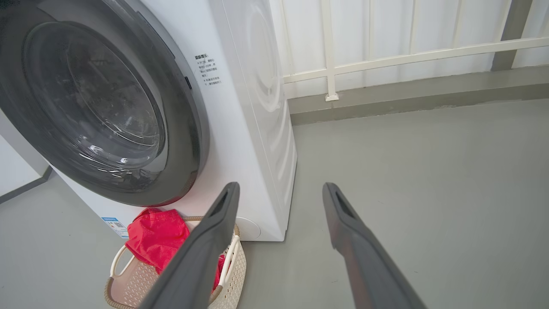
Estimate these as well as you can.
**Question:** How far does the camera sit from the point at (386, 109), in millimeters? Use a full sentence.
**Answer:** Relative to the camera, the point at (386, 109) sits at a depth of 1099 mm.

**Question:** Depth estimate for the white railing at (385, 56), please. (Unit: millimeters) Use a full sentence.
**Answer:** The camera is separated from the white railing at (385, 56) by 1106 mm.

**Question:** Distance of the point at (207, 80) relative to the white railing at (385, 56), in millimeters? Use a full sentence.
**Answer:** Taking depth into account, the white railing at (385, 56) and the point at (207, 80) are 1109 mm apart.

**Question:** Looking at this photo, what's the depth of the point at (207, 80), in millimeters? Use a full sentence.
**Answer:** Seen from the camera, the point at (207, 80) lies at a depth of 343 mm.

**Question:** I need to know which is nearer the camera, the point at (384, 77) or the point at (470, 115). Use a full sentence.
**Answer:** Of the point at (470, 115) and the point at (384, 77), the one nearer the lens is the point at (470, 115).

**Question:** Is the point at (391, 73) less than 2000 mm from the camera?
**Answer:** yes

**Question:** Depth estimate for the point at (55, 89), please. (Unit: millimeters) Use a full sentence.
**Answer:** The estimated depth of the point at (55, 89) from the camera is 441 mm.

